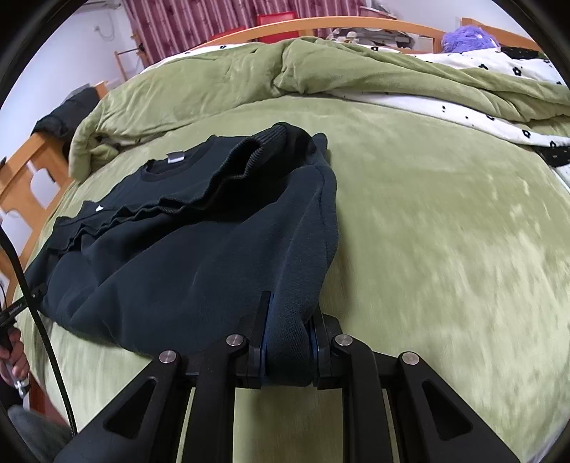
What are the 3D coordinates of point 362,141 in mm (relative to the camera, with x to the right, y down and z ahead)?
(104, -142, 275)

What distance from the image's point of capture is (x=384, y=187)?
0.693 ft

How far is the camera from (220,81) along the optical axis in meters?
0.49

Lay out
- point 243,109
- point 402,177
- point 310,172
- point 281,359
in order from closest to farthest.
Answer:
point 281,359 < point 310,172 < point 402,177 < point 243,109

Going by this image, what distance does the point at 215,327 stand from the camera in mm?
124

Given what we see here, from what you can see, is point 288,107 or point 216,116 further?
point 216,116

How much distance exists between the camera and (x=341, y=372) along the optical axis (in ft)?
0.22

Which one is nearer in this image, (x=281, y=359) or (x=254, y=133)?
(x=281, y=359)

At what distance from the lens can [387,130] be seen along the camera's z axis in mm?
289

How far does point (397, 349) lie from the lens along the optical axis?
0.394 ft

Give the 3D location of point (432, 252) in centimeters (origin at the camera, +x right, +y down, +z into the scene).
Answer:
(12.0, 0.8, 15.6)

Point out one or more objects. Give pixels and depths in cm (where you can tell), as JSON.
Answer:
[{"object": "bed", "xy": [445, 232], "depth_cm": 16.4}, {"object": "sweater", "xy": [185, 256]}, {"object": "rumpled quilt", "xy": [221, 82], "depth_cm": 48.8}]

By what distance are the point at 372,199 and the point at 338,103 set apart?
300 mm

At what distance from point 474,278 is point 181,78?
2.711 feet

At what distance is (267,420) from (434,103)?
1.767 ft

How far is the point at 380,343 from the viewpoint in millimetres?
126

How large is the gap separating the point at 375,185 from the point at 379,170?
0.098ft

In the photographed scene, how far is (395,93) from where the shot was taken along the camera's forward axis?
1.108 ft
